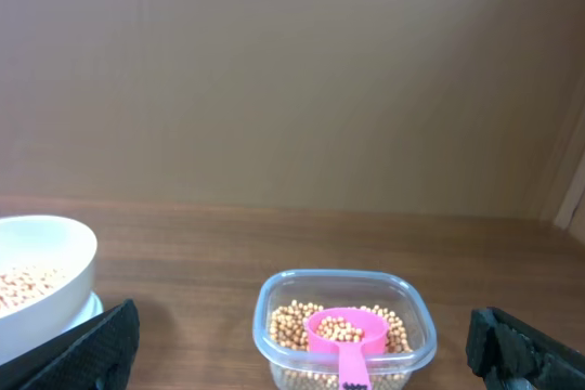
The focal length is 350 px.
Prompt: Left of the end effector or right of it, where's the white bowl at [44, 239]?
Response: Left.

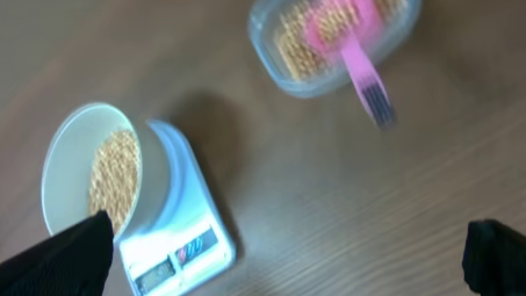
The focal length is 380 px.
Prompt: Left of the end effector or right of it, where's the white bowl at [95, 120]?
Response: Left.

